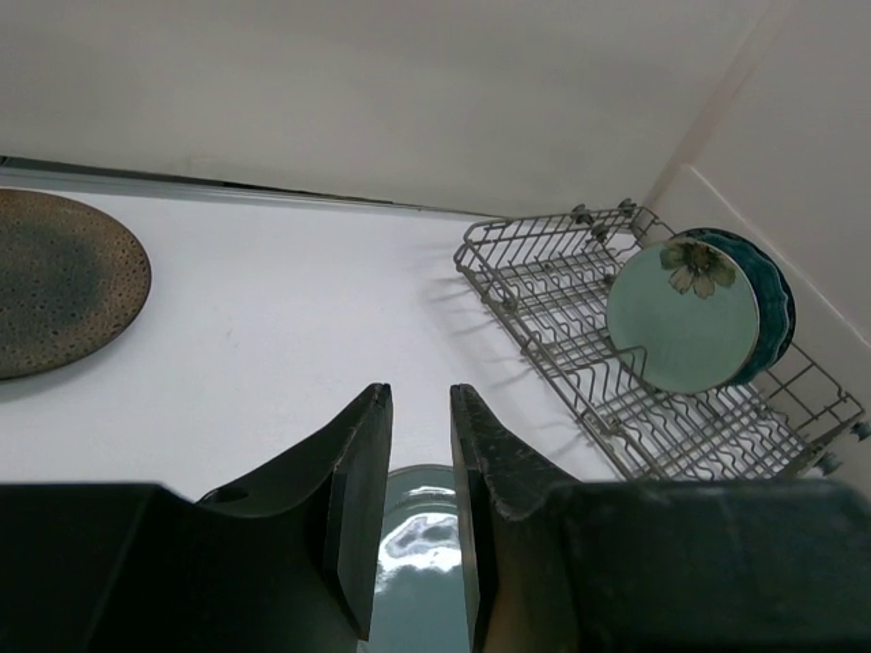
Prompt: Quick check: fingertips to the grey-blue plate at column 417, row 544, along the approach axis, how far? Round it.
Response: 3 inches

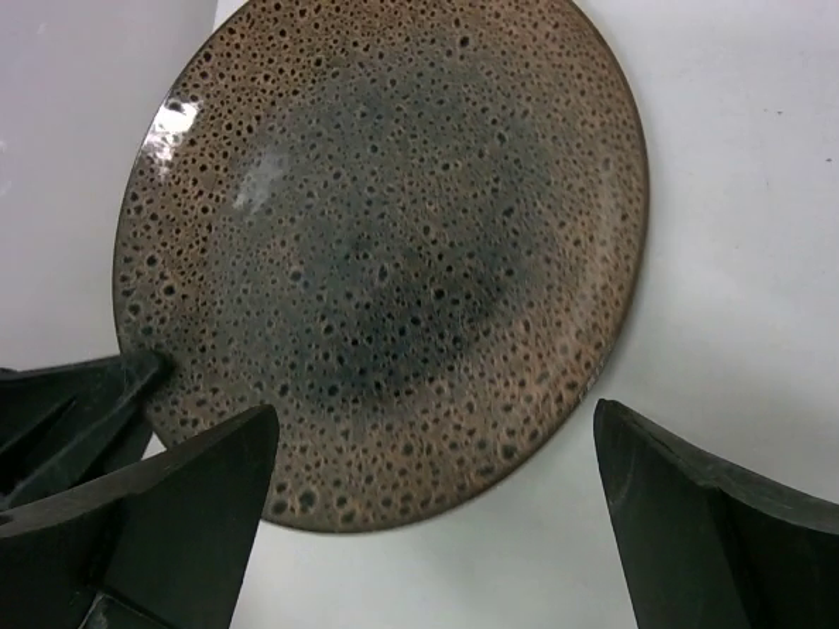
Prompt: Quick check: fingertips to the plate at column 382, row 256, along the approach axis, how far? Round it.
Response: 4 inches

